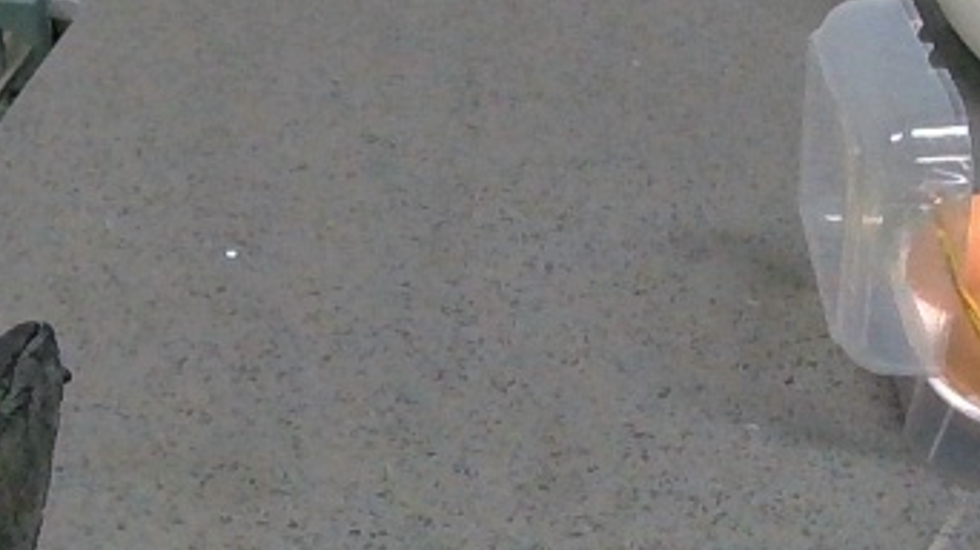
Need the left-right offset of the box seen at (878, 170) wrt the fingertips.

4.6in right

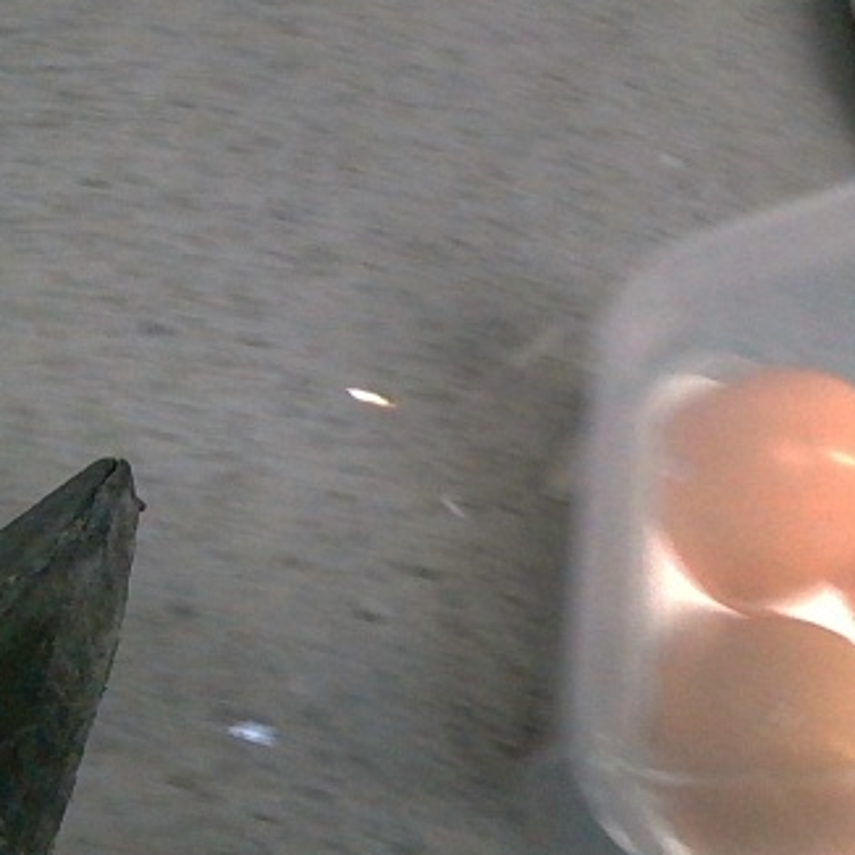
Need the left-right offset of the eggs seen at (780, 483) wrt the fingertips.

1.6in right

